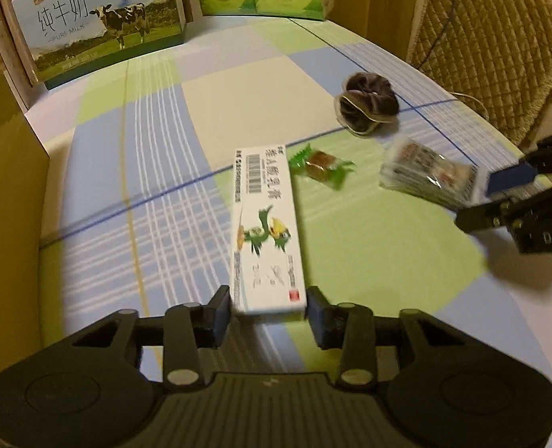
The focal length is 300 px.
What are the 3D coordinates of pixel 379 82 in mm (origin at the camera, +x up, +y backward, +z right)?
(134, -247, 99)

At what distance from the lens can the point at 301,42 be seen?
38.5 cm

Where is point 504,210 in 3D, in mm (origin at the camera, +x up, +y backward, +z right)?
(8, -144, 141)

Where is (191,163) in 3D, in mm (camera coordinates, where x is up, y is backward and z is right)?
(51, -244, -72)

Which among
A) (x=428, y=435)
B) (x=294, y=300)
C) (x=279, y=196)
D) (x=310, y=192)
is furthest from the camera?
(x=310, y=192)

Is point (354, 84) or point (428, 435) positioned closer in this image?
point (428, 435)

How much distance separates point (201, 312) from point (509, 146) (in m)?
0.348

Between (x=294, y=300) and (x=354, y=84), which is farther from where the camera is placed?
(x=354, y=84)

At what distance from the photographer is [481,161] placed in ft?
0.773

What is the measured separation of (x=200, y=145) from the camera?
25.7cm

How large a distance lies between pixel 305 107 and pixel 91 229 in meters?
0.230

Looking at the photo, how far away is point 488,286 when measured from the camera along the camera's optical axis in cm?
16.6

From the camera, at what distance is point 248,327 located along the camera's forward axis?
16.4 cm

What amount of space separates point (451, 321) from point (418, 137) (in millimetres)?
176

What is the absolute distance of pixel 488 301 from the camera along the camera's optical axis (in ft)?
0.525

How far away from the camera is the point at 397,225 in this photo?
0.200 metres

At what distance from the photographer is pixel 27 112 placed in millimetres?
348

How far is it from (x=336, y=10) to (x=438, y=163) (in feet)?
2.056

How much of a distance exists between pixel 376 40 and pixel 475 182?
0.755 meters

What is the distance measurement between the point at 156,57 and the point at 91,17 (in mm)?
140

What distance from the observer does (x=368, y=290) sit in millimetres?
174

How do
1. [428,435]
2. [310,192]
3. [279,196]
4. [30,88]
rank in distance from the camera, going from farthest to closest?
[30,88]
[310,192]
[279,196]
[428,435]
